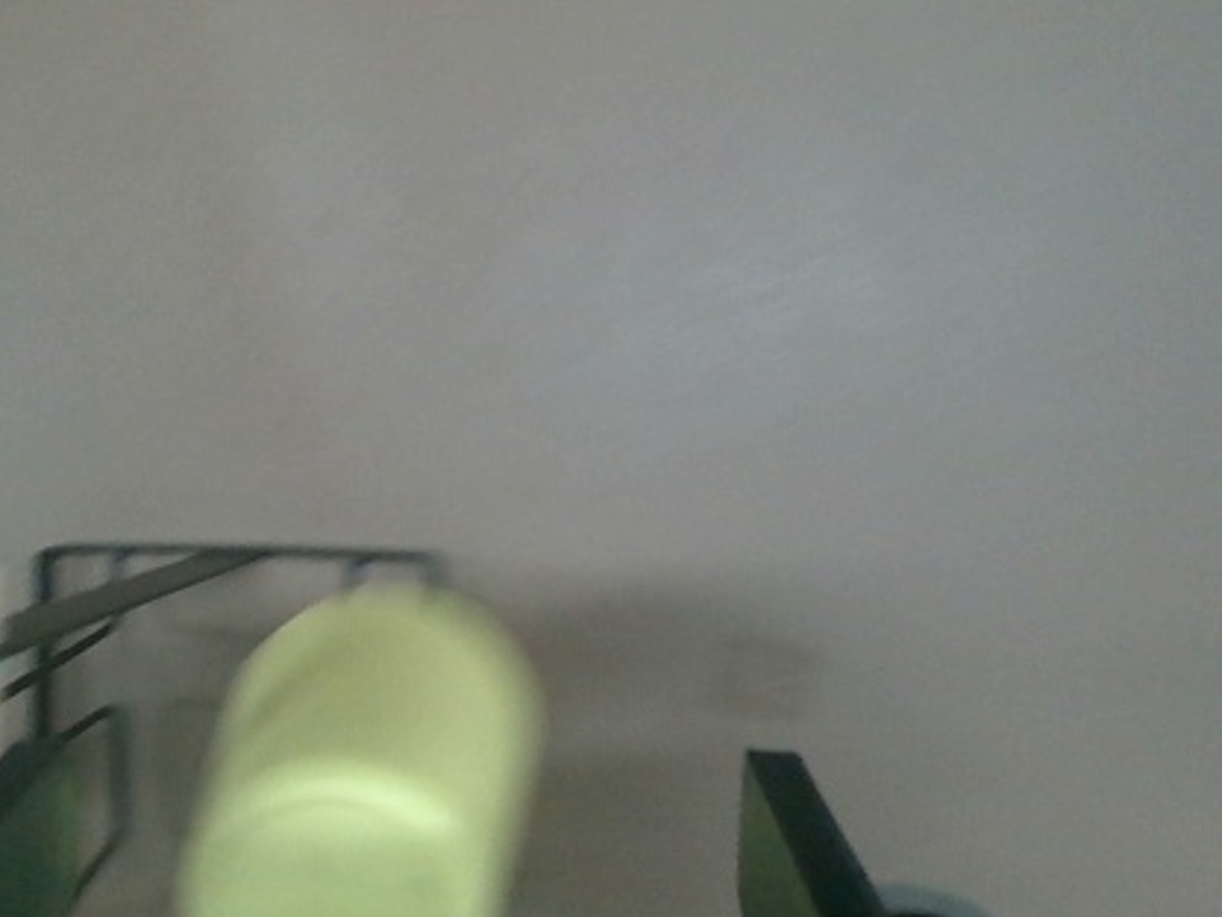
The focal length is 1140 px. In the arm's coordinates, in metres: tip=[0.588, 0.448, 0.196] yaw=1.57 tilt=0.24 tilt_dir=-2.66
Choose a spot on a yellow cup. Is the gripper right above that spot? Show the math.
Yellow cup: at (353, 812)
Where the gripper would land: (484, 672)
Offset right in the picture ≈ -0.015 m
Offset up in the picture ≈ -0.012 m
Picture right, in the arm's axes = (cos(yaw), sin(yaw)) = (cos(1.57), sin(1.57)) = (0.001, 1.000)
Picture up, in the arm's axes = (-sin(yaw), cos(yaw)) = (-1.000, 0.001)
Move = offset right × picture right + offset up × picture up = -0.015 × (0.001, 1.000) + (-0.012) × (-1.000, 0.001) = (0.012, -0.015) m
New position = tip + move = (0.588, 0.448) + (0.012, -0.015) = (0.600, 0.433) m
Length of the move = √(0.012² + (-0.015)²) = 0.019 m
Lined up (within 0.02 m)? 0.019 < 0.02, so yes
